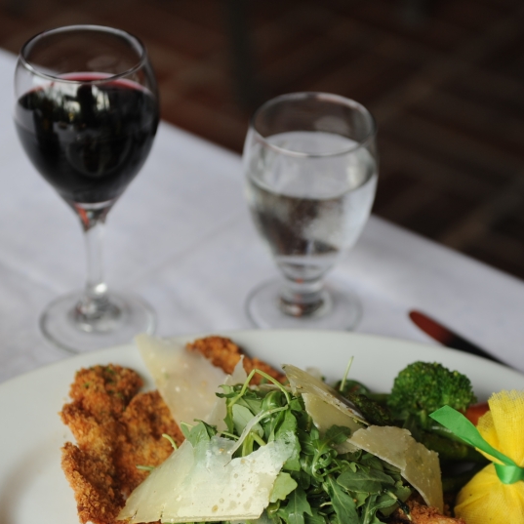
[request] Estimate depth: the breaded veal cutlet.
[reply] ~0.673 m
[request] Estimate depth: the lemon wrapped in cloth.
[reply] ~0.634 m
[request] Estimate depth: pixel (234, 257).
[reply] ~0.883 m
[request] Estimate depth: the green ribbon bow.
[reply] ~0.634 m
